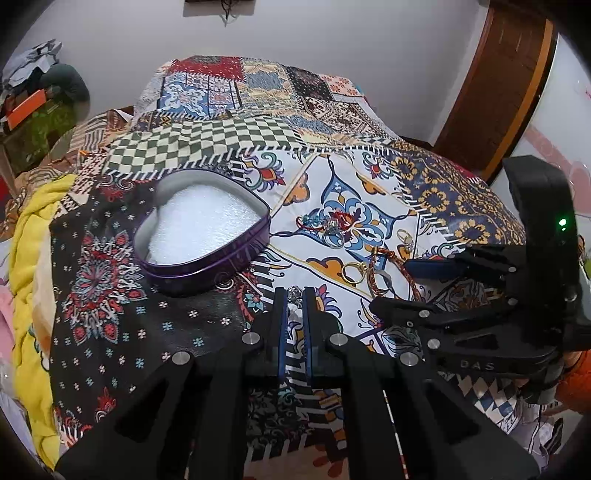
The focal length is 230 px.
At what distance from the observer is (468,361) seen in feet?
0.247

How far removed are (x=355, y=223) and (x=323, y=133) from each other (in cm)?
15.6

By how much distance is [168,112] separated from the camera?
38.5cm

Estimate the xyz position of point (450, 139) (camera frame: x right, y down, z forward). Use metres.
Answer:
(1.447, -0.926, 1.621)

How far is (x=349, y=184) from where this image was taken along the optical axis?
242mm

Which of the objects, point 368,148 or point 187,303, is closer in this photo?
point 187,303

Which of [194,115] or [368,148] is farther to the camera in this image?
[194,115]

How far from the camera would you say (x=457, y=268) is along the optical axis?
15.2 cm

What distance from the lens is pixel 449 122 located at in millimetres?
1589

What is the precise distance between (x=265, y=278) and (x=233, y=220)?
4.8 centimetres

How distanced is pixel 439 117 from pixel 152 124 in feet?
8.003

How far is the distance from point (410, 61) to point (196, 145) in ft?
6.354

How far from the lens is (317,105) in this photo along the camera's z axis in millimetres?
593

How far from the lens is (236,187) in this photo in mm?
177

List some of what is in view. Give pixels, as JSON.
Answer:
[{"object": "small ring", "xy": [293, 293]}]

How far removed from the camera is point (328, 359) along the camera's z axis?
0.243 ft

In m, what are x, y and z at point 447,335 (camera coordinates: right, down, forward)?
(0.079, 0.051, 0.092)

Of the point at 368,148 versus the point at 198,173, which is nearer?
the point at 198,173
